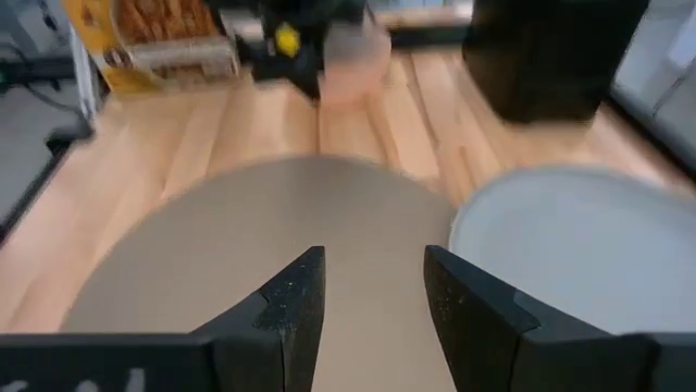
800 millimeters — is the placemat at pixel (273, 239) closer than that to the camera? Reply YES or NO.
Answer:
YES
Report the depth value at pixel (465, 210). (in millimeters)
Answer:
363 millimeters
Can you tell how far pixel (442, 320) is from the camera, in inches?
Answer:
3.6 inches
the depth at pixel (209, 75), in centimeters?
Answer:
55.2 centimeters
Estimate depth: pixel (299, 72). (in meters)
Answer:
0.332 meters
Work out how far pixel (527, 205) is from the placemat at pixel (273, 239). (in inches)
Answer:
10.4 inches
